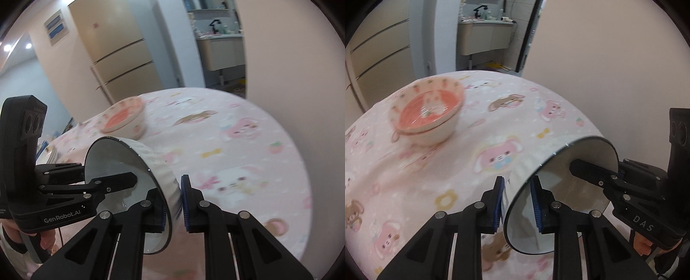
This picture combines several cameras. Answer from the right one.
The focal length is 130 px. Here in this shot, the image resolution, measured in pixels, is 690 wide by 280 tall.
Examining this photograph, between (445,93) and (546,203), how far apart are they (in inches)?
8.93

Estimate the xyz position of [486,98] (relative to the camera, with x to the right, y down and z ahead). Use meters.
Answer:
(-0.067, -0.101, 0.267)

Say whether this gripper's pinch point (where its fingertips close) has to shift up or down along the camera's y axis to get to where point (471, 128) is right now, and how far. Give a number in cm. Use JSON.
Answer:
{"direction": "up", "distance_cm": 6.4}

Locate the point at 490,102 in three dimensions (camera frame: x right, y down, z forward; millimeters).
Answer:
(-56, -90, 262)

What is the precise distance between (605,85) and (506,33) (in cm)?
159.9

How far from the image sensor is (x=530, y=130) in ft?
0.79

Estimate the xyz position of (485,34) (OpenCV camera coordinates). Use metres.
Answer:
(-0.355, -1.227, 1.060)

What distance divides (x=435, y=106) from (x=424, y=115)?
0.078 ft

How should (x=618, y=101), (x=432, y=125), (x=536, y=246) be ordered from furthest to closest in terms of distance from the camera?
1. (x=618, y=101)
2. (x=432, y=125)
3. (x=536, y=246)

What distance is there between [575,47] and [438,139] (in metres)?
0.46

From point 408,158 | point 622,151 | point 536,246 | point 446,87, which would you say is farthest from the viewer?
point 622,151

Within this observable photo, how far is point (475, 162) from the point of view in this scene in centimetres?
18.2

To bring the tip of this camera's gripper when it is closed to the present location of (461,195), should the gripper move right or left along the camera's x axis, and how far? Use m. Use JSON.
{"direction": "left", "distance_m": 0.073}

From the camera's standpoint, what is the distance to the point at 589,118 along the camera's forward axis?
443 mm

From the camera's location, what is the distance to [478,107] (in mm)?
246

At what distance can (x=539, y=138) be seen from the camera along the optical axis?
0.770ft

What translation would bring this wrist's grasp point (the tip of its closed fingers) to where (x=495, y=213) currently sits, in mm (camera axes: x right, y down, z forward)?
(-13, 6, -59)

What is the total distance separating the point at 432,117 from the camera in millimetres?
189

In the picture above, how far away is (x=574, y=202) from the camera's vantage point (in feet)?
0.41

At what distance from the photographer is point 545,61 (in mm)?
410

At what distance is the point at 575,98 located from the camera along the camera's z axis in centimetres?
43.3

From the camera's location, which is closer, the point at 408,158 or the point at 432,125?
the point at 432,125

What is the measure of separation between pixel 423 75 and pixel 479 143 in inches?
68.69

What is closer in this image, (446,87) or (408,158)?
(408,158)

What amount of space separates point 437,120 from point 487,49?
5.388 ft

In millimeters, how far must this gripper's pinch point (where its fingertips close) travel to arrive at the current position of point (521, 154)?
80

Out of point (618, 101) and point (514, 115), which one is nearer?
point (514, 115)
